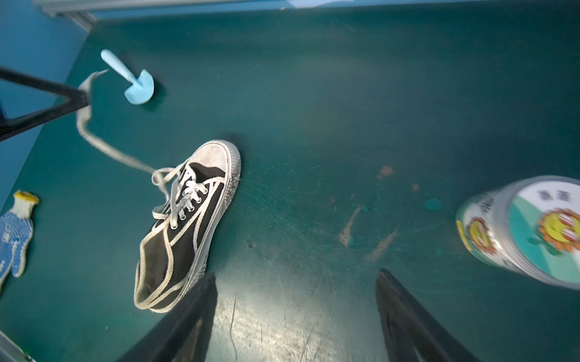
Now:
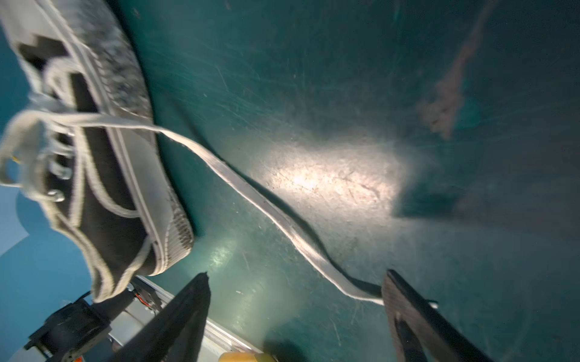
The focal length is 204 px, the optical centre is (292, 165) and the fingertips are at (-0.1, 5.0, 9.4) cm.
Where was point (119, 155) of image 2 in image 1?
[211, 219]
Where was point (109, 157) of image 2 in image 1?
[208, 218]
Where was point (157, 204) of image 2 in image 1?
[202, 254]
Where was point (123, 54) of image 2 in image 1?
[236, 182]
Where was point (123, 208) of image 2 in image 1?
[196, 246]
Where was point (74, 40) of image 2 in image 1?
[229, 174]
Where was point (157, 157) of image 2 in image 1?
[215, 226]
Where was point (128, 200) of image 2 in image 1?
[199, 242]
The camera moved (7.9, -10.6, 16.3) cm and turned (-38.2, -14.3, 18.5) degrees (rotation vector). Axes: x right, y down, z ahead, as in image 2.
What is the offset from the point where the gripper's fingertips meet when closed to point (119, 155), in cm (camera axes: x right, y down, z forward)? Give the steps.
Same point in image 1: (211, 219)
Lens distortion: small
Without the rotation = (211, 219) rotated by (38.2, 14.3, -18.5) degrees = (263, 94)
Parallax in x = 263 - 119 = 144 px
Pixels from centre = 263 - 292 = -29 px
Depth = (focal length · move right - pixels from centre · move ahead) / parallax = (204 · 7.9 - (-29) · 16.3) / 144 = (1611.6 - (-472.7)) / 144 = 2084.3 / 144 = 14.5 cm
Right of the camera = (x - centre x) · depth / focal length = (119 - 292) · 14.5 / 204 = -12.3 cm
Down from the camera = (y - centre y) · depth / focal length = (155 - 165) · 14.5 / 204 = -0.7 cm
From the fingertips = (right, down, depth) - fingertips = (-12.3, -0.7, 14.5) - (-0.1, 5.0, 9.4) = (-12.2, -5.7, 5.1) cm
Between the fingers? no
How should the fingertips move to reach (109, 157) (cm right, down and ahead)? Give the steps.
Same point in image 1: (208, 218)
Lens distortion: small
Without the rotation = (208, 218) rotated by (38.2, 14.3, -18.5) degrees = (261, 94)
Parallax in x = 261 - 109 = 152 px
Pixels from centre = 261 - 292 = -31 px
Depth = (focal length · move right - pixels from centre · move ahead) / parallax = (204 · 7.9 - (-31) · 16.3) / 152 = (1611.6 - (-505.3)) / 152 = 2116.9 / 152 = 13.9 cm
Right of the camera = (x - centre x) · depth / focal length = (109 - 292) · 13.9 / 204 = -12.5 cm
Down from the camera = (y - centre y) · depth / focal length = (157 - 165) · 13.9 / 204 = -0.5 cm
From the fingertips = (right, down, depth) - fingertips = (-12.5, -0.5, 13.9) - (-0.1, 5.0, 9.4) = (-12.4, -5.5, 4.5) cm
Between the fingers? no
